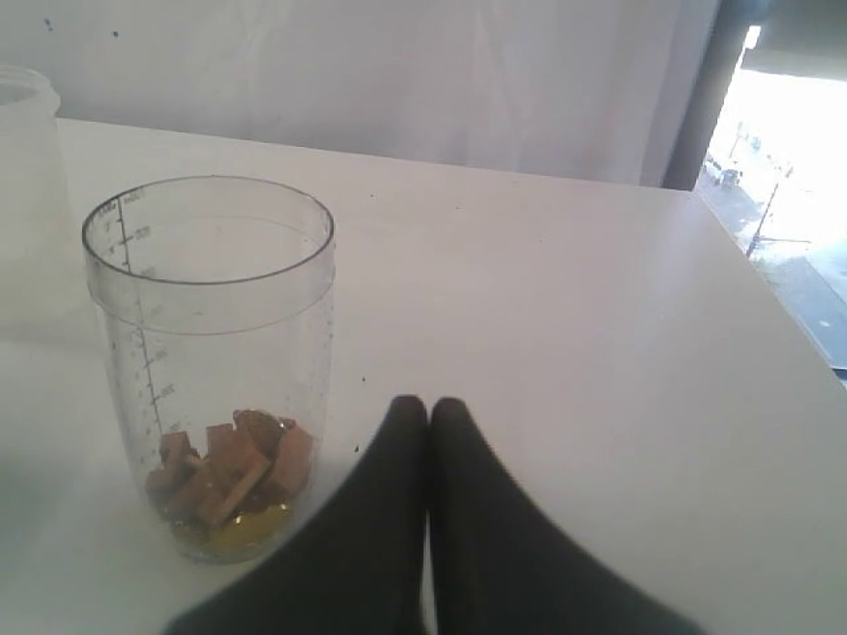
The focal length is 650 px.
| the measuring cup at pixel <213, 270> lateral side | left |
| the measuring cup at pixel <213, 270> distance from lens | 26.5 cm |
